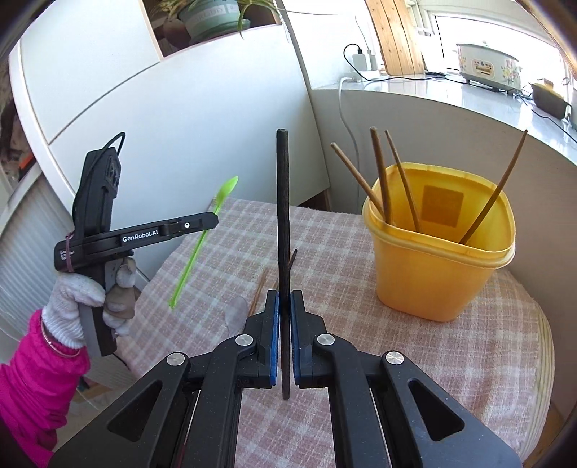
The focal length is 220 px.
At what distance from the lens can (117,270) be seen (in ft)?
0.519

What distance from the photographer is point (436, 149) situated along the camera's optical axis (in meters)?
0.279

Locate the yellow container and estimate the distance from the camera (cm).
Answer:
[444, 259], 13.0 cm

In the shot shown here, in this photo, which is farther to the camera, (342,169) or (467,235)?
(342,169)

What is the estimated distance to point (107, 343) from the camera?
0.146 m

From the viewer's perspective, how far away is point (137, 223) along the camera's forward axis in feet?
1.435

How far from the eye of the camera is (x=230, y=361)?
65mm

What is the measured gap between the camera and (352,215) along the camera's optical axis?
370mm

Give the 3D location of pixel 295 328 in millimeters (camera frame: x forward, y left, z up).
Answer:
(88, -4, -37)

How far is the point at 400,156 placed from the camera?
360 mm

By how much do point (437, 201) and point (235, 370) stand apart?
0.817ft

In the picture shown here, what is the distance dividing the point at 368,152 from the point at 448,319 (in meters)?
0.374

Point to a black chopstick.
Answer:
(282, 216)

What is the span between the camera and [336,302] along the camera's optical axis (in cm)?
26.5

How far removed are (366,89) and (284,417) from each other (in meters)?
0.541

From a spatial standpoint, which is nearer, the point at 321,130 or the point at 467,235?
the point at 467,235

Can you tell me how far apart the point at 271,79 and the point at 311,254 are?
409 mm

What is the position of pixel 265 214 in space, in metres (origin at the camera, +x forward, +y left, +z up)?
(0.432, 0.037, 0.048)

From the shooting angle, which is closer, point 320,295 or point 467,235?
point 467,235
